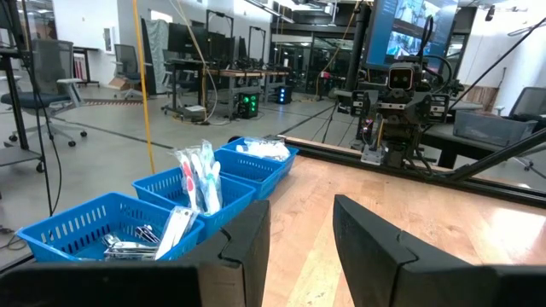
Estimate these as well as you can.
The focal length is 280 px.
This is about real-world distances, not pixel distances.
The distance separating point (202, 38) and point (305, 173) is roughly 3.91 m.
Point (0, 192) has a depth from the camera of 2.01 m.
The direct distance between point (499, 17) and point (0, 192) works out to 6.07 m.
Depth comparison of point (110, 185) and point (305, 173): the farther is point (110, 185).
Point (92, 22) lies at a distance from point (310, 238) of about 6.58 m.
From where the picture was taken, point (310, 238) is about 0.42 m away.
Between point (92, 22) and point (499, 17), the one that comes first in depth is point (499, 17).
